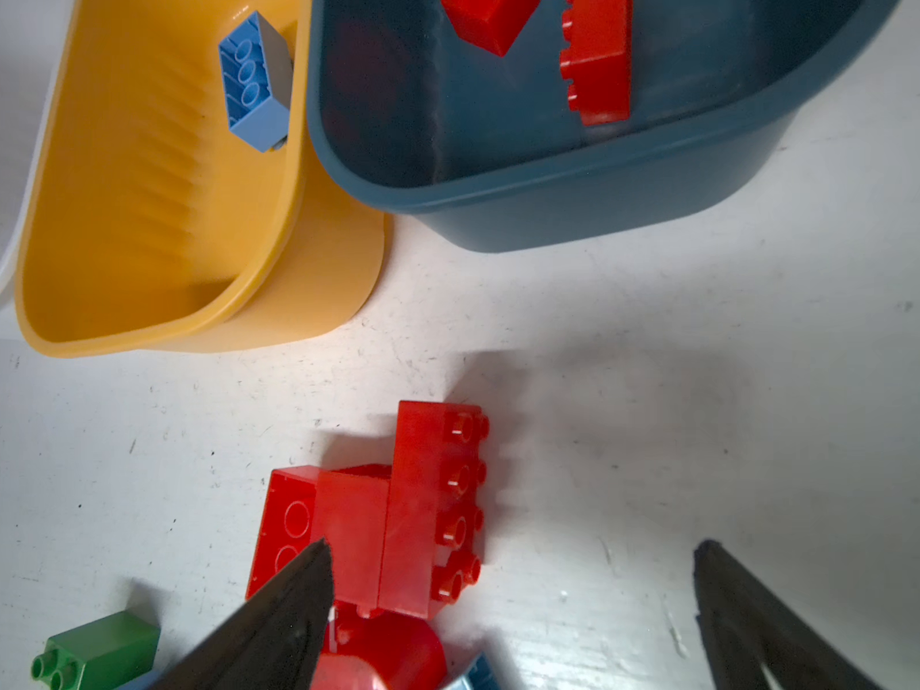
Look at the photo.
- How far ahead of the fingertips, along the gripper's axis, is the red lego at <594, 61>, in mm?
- 98 millimeters.
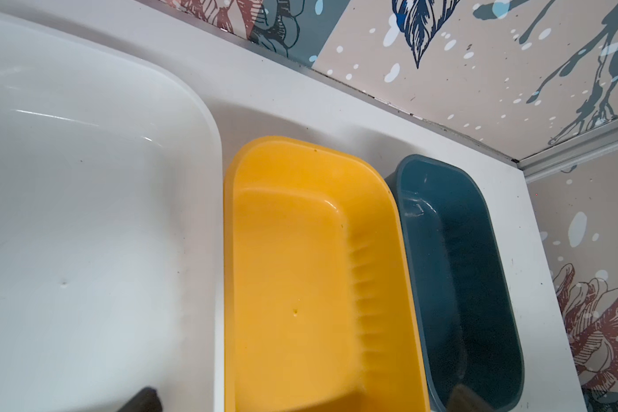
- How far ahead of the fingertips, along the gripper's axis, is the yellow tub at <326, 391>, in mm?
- 112 millimeters.
